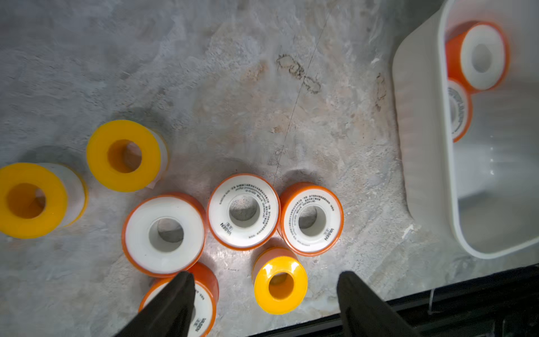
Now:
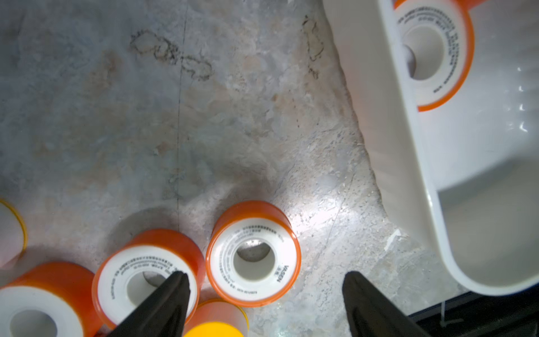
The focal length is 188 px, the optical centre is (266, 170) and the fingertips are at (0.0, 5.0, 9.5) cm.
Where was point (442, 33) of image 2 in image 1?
[456, 103]
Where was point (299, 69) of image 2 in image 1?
[370, 102]
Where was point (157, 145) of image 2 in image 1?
[274, 127]
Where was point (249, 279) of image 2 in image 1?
[306, 235]
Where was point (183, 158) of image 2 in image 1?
[288, 139]
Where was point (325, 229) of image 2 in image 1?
[366, 213]
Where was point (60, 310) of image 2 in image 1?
[189, 219]
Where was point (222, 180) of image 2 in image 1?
[309, 161]
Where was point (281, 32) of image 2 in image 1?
[364, 78]
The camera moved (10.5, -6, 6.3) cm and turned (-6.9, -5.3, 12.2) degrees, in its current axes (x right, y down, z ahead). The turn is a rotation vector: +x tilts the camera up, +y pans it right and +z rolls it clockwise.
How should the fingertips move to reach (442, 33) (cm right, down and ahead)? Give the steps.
In image 1: (456, 103)
Lens distortion: small
With the camera's turn undone = (456, 103) rotated by (6.9, 5.3, -12.2) degrees = (485, 18)
Parallax in x = 485 - 442 = 43 px
Pixels from centre = 485 - 266 = 219 px
Depth = (focal length × move right - pixels from centre × move ahead) / parallax = (188 × 10.5 - 219 × 6.3) / 43 = (1974 - 1379.7) / 43 = 594.3 / 43 = 13.8 cm
Right of the camera ≈ 12.9 cm
Down from the camera ≈ -9.5 cm
Offset = (right, down, depth) - fingertips = (12.9, -9.5, 13.8) - (0.0, 5.0, 9.5) = (12.9, -14.5, 4.3) cm
Between the fingers? no
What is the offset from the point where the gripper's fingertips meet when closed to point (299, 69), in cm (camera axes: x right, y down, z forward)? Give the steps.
In image 1: (370, 102)
Lens distortion: small
With the camera's turn undone = (370, 102) rotated by (6.9, 5.3, -12.2) degrees = (380, 45)
Parallax in x = 380 - 299 = 81 px
Pixels from centre = 380 - 266 = 114 px
Depth = (focal length × move right - pixels from centre × move ahead) / parallax = (188 × 10.5 - 114 × 6.3) / 81 = (1974 - 718.2) / 81 = 1255.8 / 81 = 15.5 cm
Right of the camera ≈ 2.7 cm
Down from the camera ≈ -7.9 cm
Offset = (right, down, depth) - fingertips = (2.7, -7.9, 15.5) - (0.0, 5.0, 9.5) = (2.7, -12.9, 6.0) cm
Between the fingers? no
